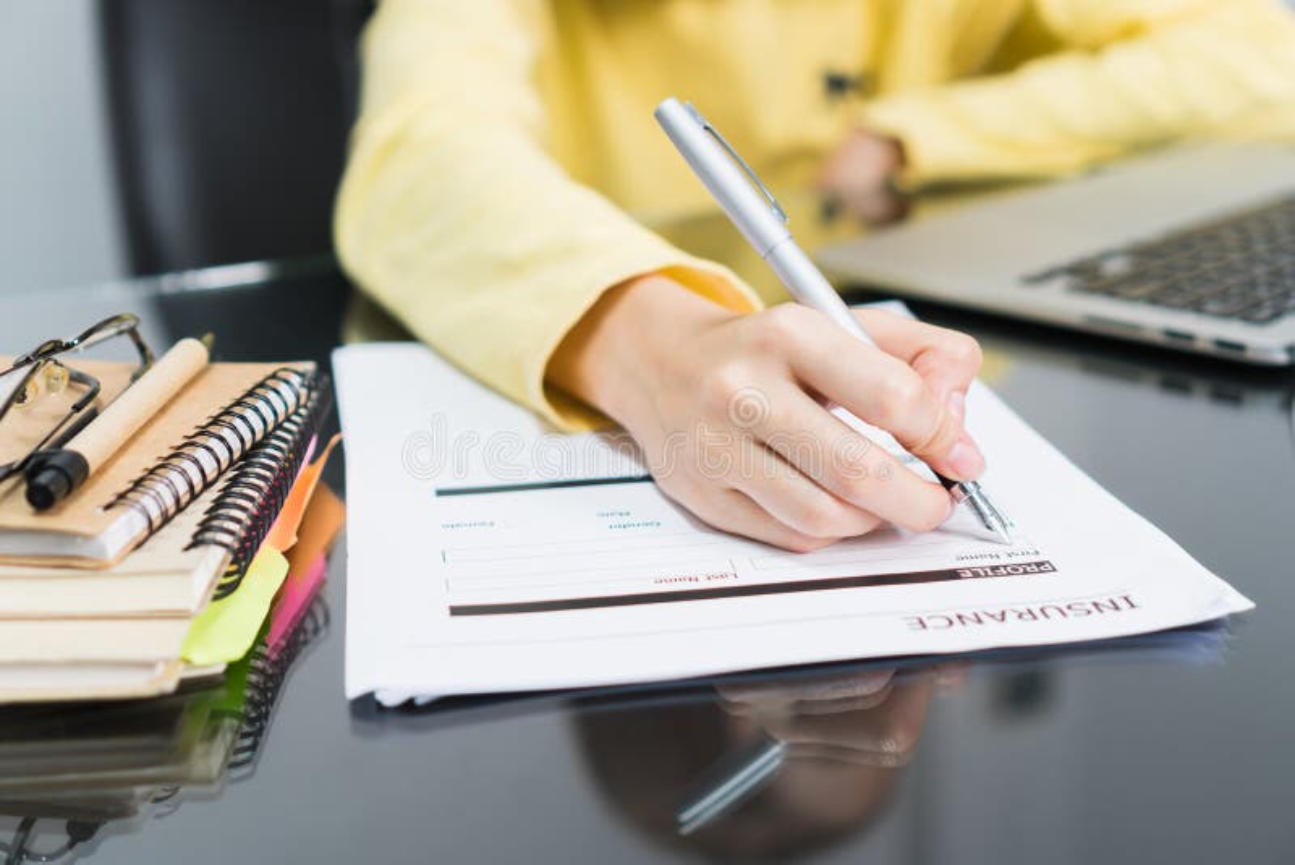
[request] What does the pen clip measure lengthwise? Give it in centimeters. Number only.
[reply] 4.0
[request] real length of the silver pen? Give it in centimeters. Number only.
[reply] 14.3
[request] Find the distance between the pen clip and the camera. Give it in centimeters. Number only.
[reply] 46.1
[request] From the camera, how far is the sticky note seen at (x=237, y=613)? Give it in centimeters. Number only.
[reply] 40.1
